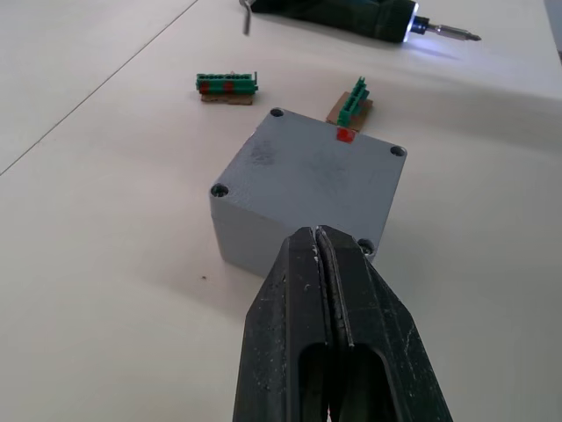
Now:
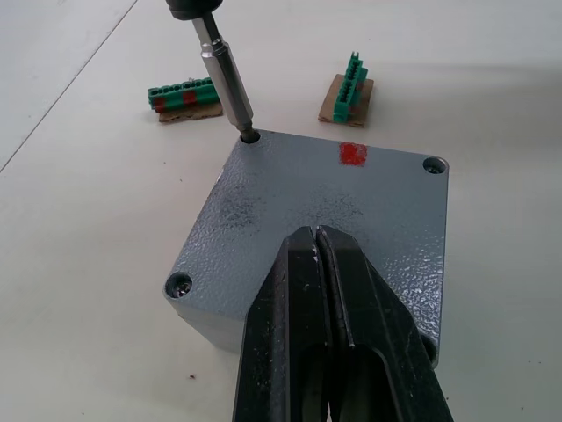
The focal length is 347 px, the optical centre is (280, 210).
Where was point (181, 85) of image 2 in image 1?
[224, 76]
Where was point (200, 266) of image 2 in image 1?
[235, 182]
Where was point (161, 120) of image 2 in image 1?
[202, 100]
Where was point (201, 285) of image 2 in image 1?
[234, 192]
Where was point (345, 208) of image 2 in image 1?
[334, 166]
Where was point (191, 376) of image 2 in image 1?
[203, 277]
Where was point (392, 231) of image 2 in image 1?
[362, 183]
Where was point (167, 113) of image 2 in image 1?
[208, 95]
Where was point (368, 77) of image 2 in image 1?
[368, 98]
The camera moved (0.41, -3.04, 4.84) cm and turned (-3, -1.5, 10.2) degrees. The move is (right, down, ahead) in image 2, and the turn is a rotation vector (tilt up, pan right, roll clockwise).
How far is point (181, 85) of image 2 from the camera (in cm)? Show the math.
In image 1: (224, 76)
Lens distortion: small
With the camera's turn undone = (224, 76) rotated by (3, 1.5, -10.2) degrees = (207, 67)
Disparity in x = 207 − 181 = 26 px
Pixels from centre = 207 − 280 = -73 px
Depth = (focal length × move right − pixels from centre × move ahead) ÷ disparity = (347 × 0.41 − (-73) × 4.84) ÷ 26 = (142.27 − (-353.32)) ÷ 26 = 495.59 ÷ 26 = 19.1 cm
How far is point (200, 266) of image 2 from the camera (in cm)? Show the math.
In image 1: (235, 182)
Lens distortion: small
With the camera's turn undone = (235, 182) rotated by (3, 1.5, -10.2) degrees = (238, 171)
Disparity in y = 171 − 266 = -95 px
Pixels from centre = 171 − 210 = -39 px
Depth = (focal length × move down − pixels from centre × move ahead) ÷ disparity = (347 × (-3.04) − (-39) × 4.84) ÷ (-95) = (-1054.88 − (-188.76)) ÷ (-95) = -866.12 ÷ (-95) = 9.1 cm
